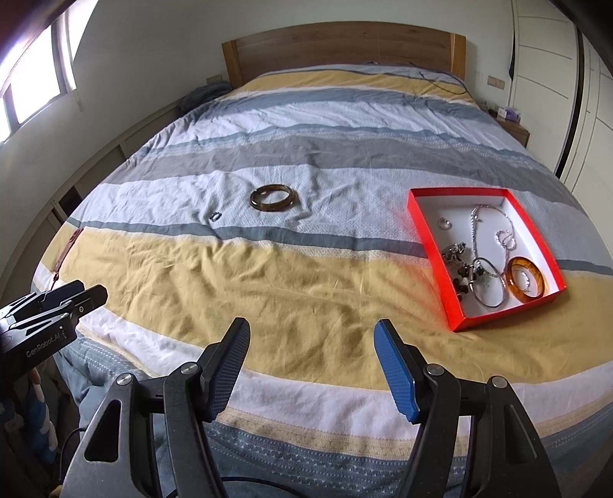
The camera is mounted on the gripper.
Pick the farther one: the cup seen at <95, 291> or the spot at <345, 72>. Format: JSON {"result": null}
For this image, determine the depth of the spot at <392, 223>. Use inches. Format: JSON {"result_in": 12.6}
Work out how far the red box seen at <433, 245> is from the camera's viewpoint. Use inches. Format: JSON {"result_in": 9.8}
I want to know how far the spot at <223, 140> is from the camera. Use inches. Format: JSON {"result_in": 25.1}
